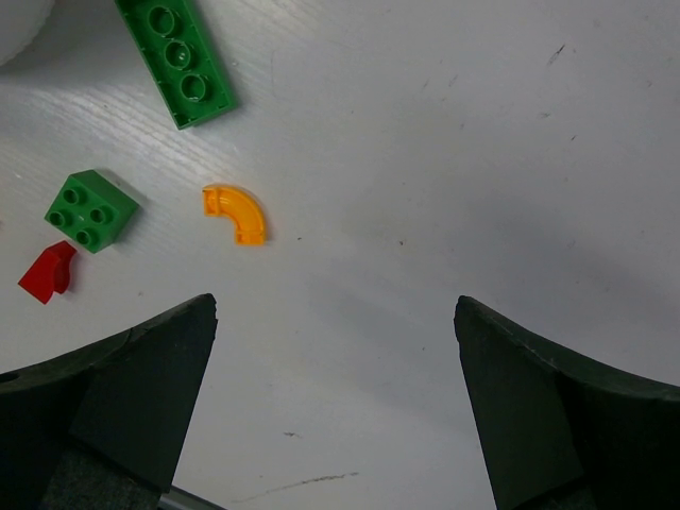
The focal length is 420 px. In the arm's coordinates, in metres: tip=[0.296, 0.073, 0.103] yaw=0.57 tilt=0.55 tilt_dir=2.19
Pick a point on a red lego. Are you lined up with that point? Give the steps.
Red lego: pixel (48, 276)
Where the gripper would land: (347, 232)
Gap right in the image ~ -0.173 m
Gap up in the image ~ -0.023 m
Image right, in the arm's axes = (cos(yaw), sin(yaw)) = (cos(0.57), sin(0.57)) = (0.842, 0.540)
Image up, in the arm's axes = (-sin(yaw), cos(yaw)) = (-0.540, 0.842)
Move = gap right * image right + gap up * image up = -0.173 * (0.842, 0.540) + (-0.023) * (-0.540, 0.842) = (-0.133, -0.113) m
Target = tip + move = (0.296, 0.073) + (-0.133, -0.113) = (0.163, -0.040) m
Distance to move = sqrt((-0.133)**2 + (-0.113)**2) = 0.175 m
Lined up (within 0.02 m)? 0.175 >= 0.02, so no
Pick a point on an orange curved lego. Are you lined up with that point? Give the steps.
Orange curved lego: pixel (223, 201)
Where the gripper would land: (347, 232)
Gap right in the image ~ -0.069 m
Gap up in the image ~ 0.019 m
Image right, in the arm's axes = (cos(yaw), sin(yaw)) = (cos(0.57), sin(0.57)) = (0.842, 0.540)
Image up, in the arm's axes = (-sin(yaw), cos(yaw)) = (-0.540, 0.842)
Move = gap right * image right + gap up * image up = -0.069 * (0.842, 0.540) + 0.019 * (-0.540, 0.842) = (-0.068, -0.021) m
Target = tip + move = (0.296, 0.073) + (-0.068, -0.021) = (0.228, 0.052) m
Distance to move = sqrt((-0.068)**2 + (-0.021)**2) = 0.071 m
Lined up (within 0.02 m)? 0.071 >= 0.02, so no
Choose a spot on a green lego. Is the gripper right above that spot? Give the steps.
Green lego: pixel (90, 209)
Where the gripper would land: (347, 232)
Gap right in the image ~ -0.133 m
Gap up in the image ~ 0.018 m
Image right, in the arm's axes = (cos(yaw), sin(yaw)) = (cos(0.57), sin(0.57)) = (0.842, 0.540)
Image up, in the arm's axes = (-sin(yaw), cos(yaw)) = (-0.540, 0.842)
Move = gap right * image right + gap up * image up = -0.133 * (0.842, 0.540) + 0.018 * (-0.540, 0.842) = (-0.122, -0.057) m
Target = tip + move = (0.296, 0.073) + (-0.122, -0.057) = (0.174, 0.016) m
Distance to move = sqrt((-0.122)**2 + (-0.057)**2) = 0.135 m
Lined up (within 0.02 m)? 0.135 >= 0.02, so no
